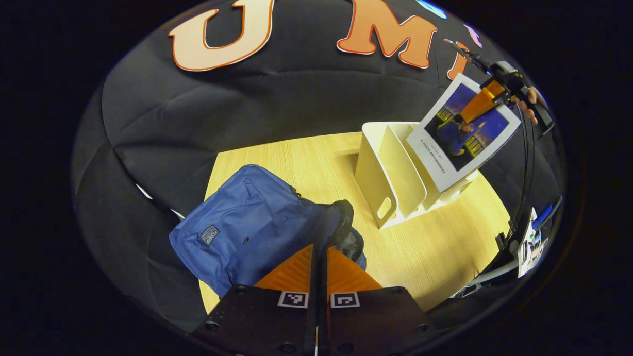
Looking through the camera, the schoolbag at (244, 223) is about 29.9 centimetres away.
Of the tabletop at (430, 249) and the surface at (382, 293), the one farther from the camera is the tabletop at (430, 249).
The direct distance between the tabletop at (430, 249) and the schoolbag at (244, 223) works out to 46.4 centimetres.
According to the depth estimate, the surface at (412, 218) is 38.7 centimetres from the camera.
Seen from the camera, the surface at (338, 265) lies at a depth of 10.3 centimetres.
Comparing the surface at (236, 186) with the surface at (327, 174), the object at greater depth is the surface at (327, 174).
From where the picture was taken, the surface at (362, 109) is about 55.2 centimetres away.
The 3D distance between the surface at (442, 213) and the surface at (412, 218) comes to 12.5 centimetres.
